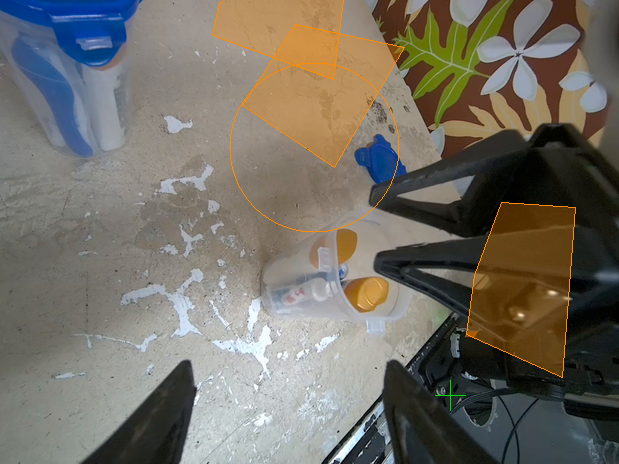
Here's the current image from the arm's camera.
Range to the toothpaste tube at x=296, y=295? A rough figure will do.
223 mm.

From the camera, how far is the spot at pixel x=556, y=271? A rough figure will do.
105 mm.

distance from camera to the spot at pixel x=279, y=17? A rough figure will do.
435 mm.

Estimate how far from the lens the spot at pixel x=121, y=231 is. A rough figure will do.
227 mm.

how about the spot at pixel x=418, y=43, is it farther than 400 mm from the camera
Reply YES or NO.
YES.

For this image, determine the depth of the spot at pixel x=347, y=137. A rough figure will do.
447 mm.

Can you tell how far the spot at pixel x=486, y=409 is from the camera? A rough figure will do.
442 mm.

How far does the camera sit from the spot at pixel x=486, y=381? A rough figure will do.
453 mm.

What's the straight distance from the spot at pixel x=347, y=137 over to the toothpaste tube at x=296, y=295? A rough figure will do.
311 mm.

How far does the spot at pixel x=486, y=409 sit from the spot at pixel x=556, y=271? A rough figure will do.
461 mm.

